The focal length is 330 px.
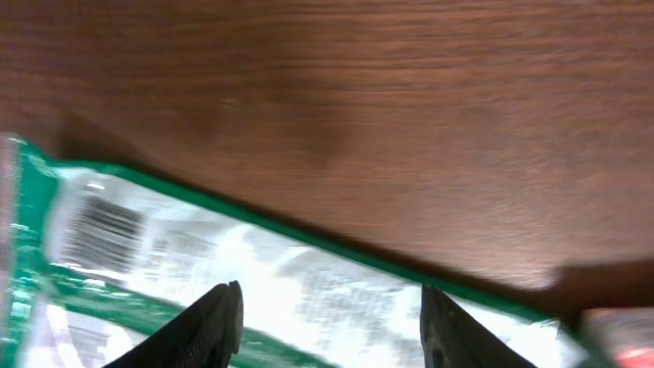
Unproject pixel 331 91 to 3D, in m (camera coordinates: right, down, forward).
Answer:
(0.003, -0.038, 0.140)

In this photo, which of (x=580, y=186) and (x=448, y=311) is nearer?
(x=448, y=311)

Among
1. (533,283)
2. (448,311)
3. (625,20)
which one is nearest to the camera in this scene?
(448,311)

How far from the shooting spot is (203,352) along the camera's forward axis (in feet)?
0.238

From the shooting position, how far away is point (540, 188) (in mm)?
138

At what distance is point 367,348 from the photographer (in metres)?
0.157

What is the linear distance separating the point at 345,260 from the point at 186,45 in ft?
0.386

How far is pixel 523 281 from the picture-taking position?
14.6cm

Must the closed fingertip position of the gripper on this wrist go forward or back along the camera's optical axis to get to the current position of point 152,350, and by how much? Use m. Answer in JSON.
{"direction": "back", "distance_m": 0.035}

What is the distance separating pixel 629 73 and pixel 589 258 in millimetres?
76

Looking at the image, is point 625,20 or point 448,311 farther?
point 625,20

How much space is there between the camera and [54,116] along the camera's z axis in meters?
0.157

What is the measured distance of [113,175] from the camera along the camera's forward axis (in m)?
0.154

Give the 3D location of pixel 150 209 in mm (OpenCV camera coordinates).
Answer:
(-80, 12, 153)

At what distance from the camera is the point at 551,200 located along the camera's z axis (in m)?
0.138

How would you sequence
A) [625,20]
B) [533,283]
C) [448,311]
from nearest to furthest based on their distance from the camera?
[448,311]
[625,20]
[533,283]

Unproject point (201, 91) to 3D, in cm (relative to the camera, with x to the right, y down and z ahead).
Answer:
(-5.4, -4.0, 14.6)

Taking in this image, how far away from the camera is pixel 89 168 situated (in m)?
0.155

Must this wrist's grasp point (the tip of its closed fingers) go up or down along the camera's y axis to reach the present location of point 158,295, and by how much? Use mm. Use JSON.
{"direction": "down", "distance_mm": 20}

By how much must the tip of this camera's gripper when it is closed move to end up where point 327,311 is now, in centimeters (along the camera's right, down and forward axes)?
(0.2, 2.6, 6.1)

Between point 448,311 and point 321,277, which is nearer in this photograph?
point 448,311

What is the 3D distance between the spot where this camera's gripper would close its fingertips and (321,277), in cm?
5.9

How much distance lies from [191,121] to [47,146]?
0.252 feet

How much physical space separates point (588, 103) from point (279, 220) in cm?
13.6

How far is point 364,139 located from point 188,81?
0.268 feet

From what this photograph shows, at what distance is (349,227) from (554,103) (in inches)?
3.83

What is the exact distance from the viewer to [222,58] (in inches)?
5.61
